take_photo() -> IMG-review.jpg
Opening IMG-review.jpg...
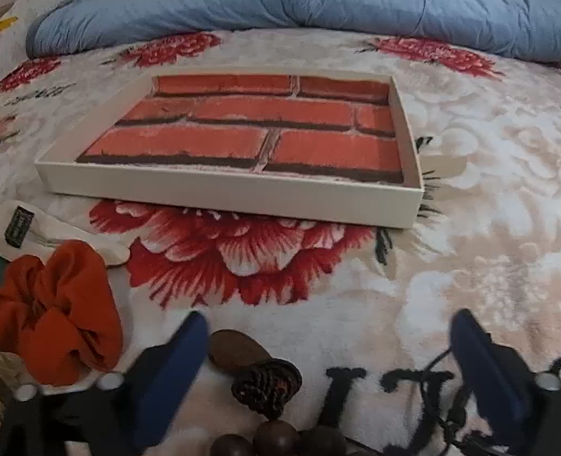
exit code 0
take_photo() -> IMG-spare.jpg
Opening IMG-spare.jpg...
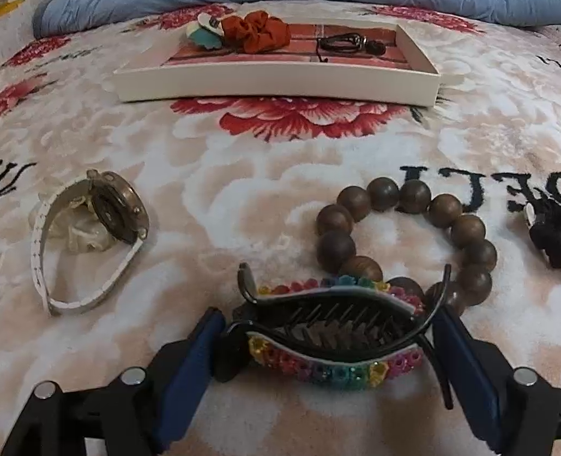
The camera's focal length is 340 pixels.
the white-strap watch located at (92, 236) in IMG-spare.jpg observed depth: 173 mm.
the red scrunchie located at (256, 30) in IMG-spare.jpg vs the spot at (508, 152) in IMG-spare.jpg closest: The spot at (508, 152) in IMG-spare.jpg.
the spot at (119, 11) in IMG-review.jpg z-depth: 731 mm.
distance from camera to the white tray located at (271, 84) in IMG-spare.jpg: 292 mm.
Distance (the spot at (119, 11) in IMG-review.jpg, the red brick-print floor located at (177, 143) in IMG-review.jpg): 766 mm.
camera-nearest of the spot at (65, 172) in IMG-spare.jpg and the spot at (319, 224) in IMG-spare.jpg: The spot at (319, 224) in IMG-spare.jpg.
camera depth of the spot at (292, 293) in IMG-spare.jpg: 110 mm.
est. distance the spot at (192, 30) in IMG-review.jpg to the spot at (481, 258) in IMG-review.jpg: 838 mm.
